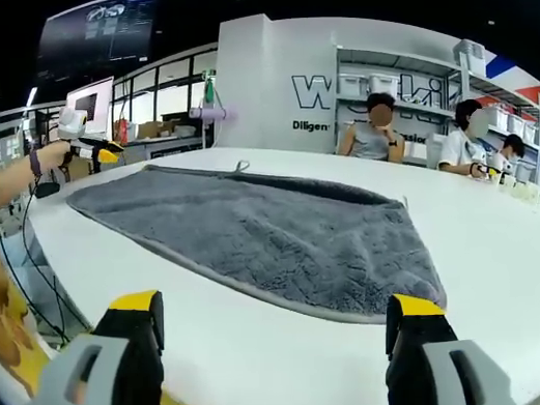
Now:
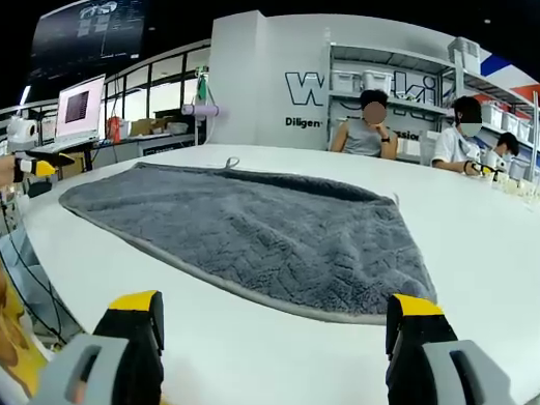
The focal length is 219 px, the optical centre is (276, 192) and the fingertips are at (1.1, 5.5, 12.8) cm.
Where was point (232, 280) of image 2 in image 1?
[247, 281]
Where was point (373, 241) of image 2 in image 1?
[384, 244]
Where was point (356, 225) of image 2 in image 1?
[366, 227]
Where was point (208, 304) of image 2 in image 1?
[222, 305]
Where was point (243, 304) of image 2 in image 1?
[256, 305]
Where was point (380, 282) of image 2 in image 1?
[392, 283]
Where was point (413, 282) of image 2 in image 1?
[423, 284]
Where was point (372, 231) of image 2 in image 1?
[382, 234]
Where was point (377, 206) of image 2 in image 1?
[387, 209]
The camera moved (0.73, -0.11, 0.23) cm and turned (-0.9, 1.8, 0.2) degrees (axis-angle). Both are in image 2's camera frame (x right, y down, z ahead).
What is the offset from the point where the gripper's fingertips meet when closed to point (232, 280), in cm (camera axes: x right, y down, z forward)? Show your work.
Same point in image 1: (247, 281)
Lens distortion: small
Without the rotation = (247, 281) rotated by (0.9, -1.8, -0.2) degrees = (240, 278)
Shift in x = 240 - 232 = 8 px, too small to triangulate
Depth by eye: about 18.3 cm
Right of the camera: about -3.9 cm
Down from the camera: about 7.9 cm
Offset = (right, down, depth) - fingertips = (-3.9, 7.9, 18.3) - (1.1, 5.5, 12.8) = (-5.0, 2.4, 5.5) cm
Between the fingers? no
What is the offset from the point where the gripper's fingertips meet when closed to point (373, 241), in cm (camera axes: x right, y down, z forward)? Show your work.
Same point in image 1: (384, 244)
Lens distortion: too large to triangulate
Depth by eye: about 24.6 cm
Right of the camera: about 11.9 cm
Down from the camera: about 6.1 cm
Offset = (right, down, depth) - fingertips = (11.9, 6.1, 24.6) - (1.1, 5.5, 12.8) = (10.8, 0.6, 11.8) cm
Between the fingers? no
